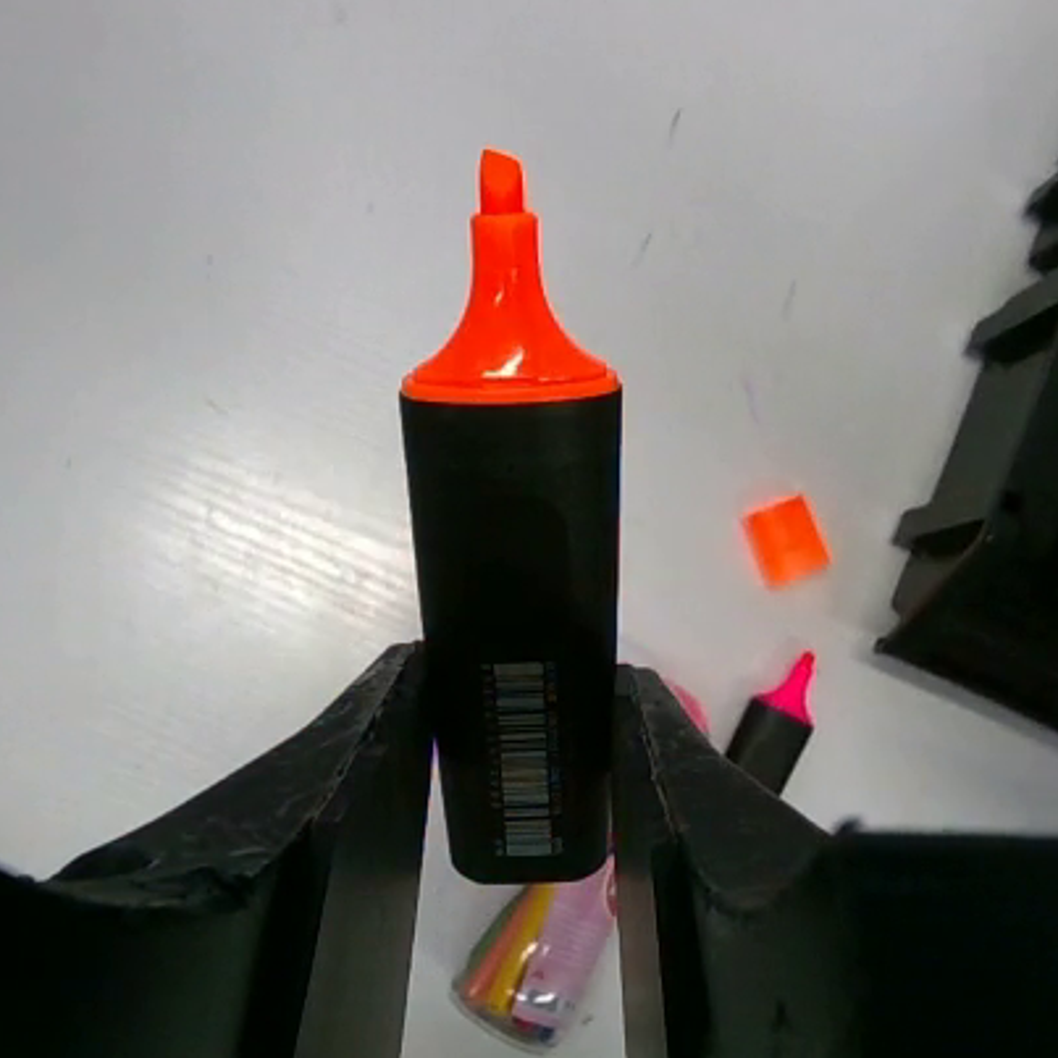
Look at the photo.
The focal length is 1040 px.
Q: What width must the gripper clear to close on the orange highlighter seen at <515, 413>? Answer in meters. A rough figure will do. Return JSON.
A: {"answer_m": 0.03}
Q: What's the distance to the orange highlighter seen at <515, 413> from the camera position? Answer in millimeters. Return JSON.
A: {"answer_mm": 122}
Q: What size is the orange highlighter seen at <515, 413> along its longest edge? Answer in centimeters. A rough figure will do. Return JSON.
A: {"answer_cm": 10}
